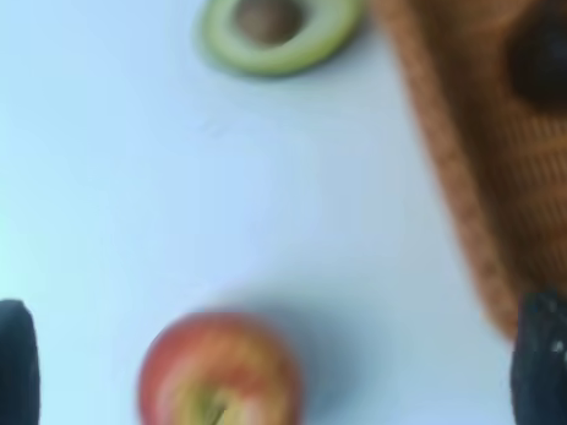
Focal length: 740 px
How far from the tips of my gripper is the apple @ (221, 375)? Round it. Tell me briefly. 0.21 m away.
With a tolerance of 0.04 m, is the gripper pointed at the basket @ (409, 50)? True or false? false
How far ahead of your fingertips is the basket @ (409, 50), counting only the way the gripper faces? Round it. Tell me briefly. About 0.23 m.
